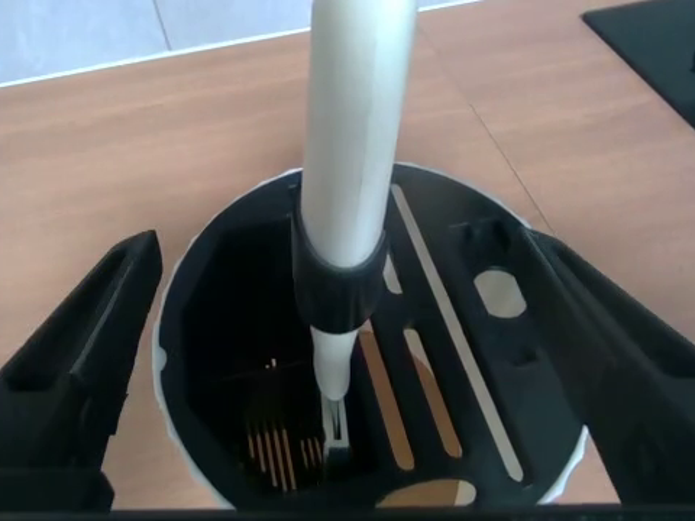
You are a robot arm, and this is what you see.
How far does the camera sit from the wooden counter at x=13, y=188? Roughly 17.2 in
How far does the camera sit from the spot at pixel x=594, y=225? Roughly 17.6 in
How far does the camera sit from the spot at pixel x=222, y=145? Roughly 18.9 in
How far does the camera sit from the spot at pixel x=173, y=41? Roughly 22.9 in
